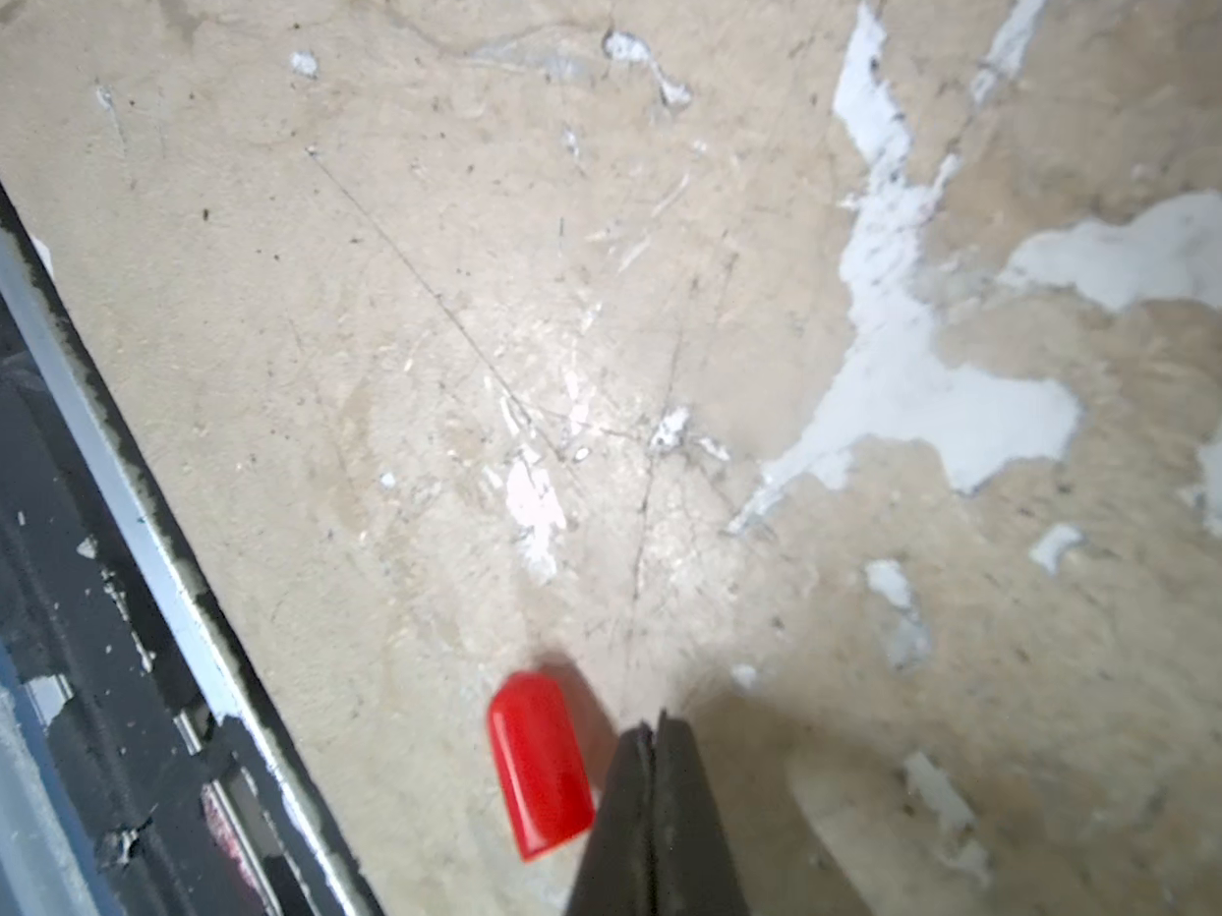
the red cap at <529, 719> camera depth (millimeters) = 106
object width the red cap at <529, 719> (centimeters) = 1.3
